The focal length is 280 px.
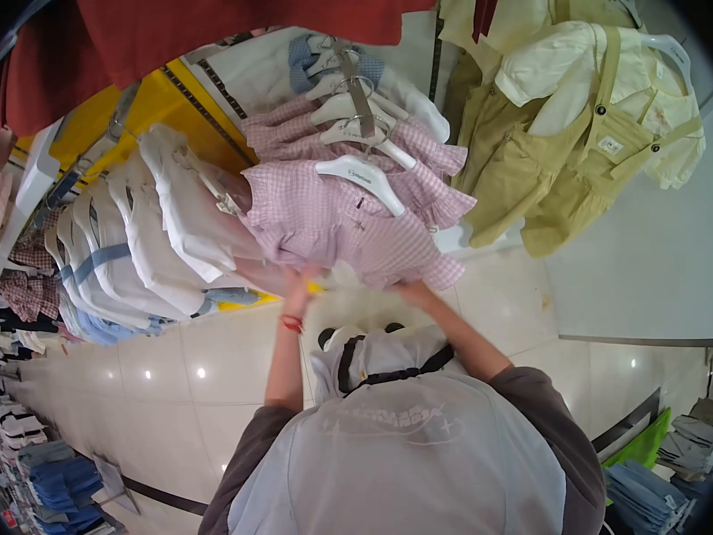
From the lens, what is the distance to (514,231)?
1.235 metres

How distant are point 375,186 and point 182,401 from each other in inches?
68.90

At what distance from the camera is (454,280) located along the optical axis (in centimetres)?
39.6

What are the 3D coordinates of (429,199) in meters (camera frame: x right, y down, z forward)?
(0.123, -0.115, 0.445)

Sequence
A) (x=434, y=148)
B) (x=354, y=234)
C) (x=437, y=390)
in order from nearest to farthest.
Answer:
(x=437, y=390)
(x=434, y=148)
(x=354, y=234)

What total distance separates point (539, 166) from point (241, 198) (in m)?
0.626

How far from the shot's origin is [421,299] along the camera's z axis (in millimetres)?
459

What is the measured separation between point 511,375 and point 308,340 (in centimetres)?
110.1

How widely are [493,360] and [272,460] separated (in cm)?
32.5

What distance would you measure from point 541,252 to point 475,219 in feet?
0.809

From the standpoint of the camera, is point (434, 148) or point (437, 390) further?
point (434, 148)

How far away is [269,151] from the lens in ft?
1.394

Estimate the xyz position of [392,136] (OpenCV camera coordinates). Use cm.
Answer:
(6.2, -22.0, 41.9)

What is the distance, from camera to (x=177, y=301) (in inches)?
17.65

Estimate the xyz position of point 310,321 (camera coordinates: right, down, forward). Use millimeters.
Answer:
(-219, 256, 1280)

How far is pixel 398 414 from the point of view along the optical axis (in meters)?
0.255

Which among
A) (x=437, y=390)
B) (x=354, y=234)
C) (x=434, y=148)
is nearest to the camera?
(x=437, y=390)

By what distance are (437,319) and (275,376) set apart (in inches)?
11.08

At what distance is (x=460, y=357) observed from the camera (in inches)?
16.14

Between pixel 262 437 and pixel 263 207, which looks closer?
pixel 262 437

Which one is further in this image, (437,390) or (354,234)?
(354,234)

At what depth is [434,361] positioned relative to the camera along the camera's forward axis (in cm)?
39.8

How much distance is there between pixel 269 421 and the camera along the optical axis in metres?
0.310
